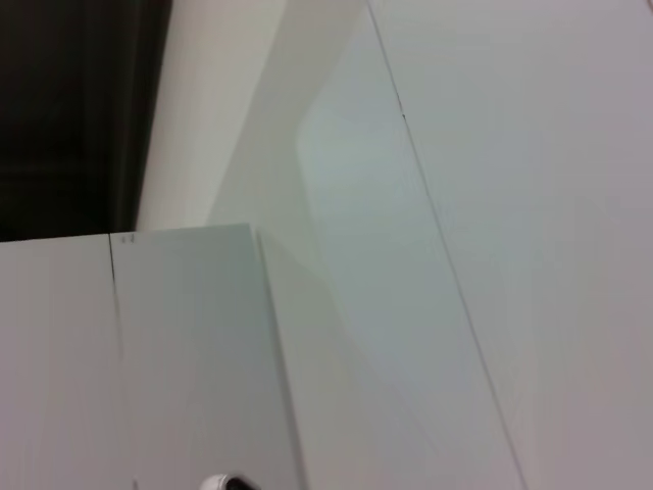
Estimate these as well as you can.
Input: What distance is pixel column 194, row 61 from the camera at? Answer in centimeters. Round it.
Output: approximately 196 cm
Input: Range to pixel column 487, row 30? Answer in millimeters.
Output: approximately 675 mm
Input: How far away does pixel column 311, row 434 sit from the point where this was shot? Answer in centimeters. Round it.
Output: approximately 116 cm
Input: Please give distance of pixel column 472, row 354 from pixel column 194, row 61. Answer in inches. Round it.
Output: approximately 61 in
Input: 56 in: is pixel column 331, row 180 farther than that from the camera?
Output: no
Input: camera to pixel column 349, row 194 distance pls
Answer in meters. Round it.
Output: approximately 0.98 m
